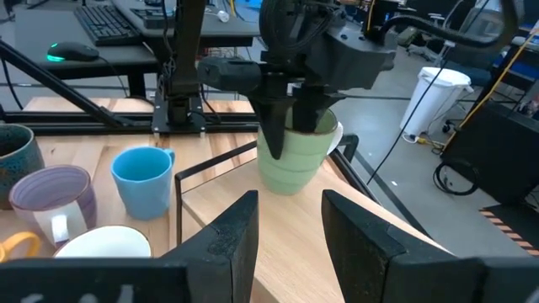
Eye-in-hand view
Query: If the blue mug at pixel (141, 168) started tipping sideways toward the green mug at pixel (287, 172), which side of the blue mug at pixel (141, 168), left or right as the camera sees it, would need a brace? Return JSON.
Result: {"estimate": "right"}
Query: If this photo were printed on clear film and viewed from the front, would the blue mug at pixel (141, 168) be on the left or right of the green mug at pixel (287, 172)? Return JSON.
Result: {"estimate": "left"}
